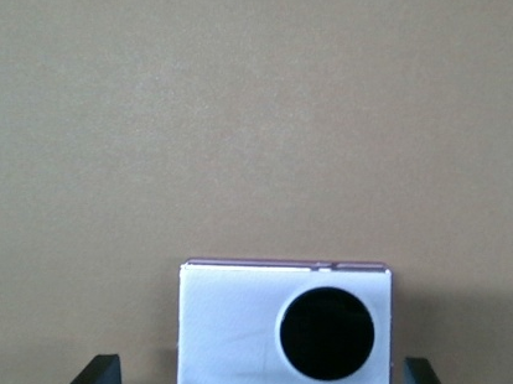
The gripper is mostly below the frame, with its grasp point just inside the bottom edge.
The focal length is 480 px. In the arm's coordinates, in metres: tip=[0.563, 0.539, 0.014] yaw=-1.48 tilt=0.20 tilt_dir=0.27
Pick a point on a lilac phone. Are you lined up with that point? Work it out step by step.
Lilac phone: at (284, 374)
Going straight down, the gripper lands at: (266, 369)
Offset right in the picture ≈ 0.006 m
Offset up in the picture ≈ 0.001 m
Picture right, in the arm's axes = (cos(yaw), sin(yaw)) = (cos(-1.48), sin(-1.48)) = (0.091, -0.996)
Picture up, in the arm's axes = (-sin(yaw), cos(yaw)) = (0.996, 0.091)
Move = offset right * picture right + offset up * picture up = 0.006 * (0.091, -0.996) + 0.001 * (0.996, 0.091) = (0.002, -0.006) m
Target = tip + move = (0.563, 0.539) + (0.002, -0.006) = (0.565, 0.533) m
Length of the move = sqrt(0.002^2 + (-0.006)^2) = 0.006 m
Lined up (within 0.02 m)? 0.006 < 0.02, so yes
